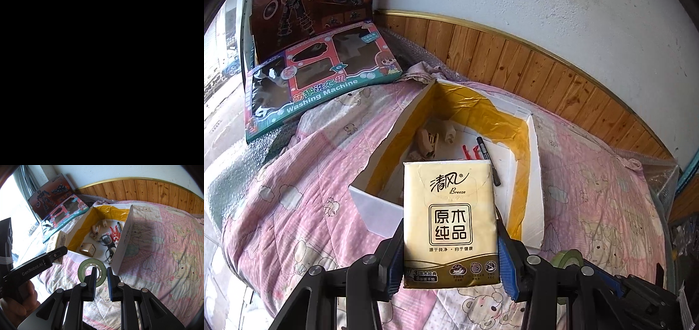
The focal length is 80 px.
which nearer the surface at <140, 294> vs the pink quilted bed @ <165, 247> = surface at <140, 294>
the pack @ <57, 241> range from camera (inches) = 5.8
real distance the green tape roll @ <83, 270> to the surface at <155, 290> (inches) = 9.7
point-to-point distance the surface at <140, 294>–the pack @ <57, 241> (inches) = 6.6
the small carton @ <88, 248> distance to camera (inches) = 12.8
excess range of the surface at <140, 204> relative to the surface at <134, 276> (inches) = 9.3
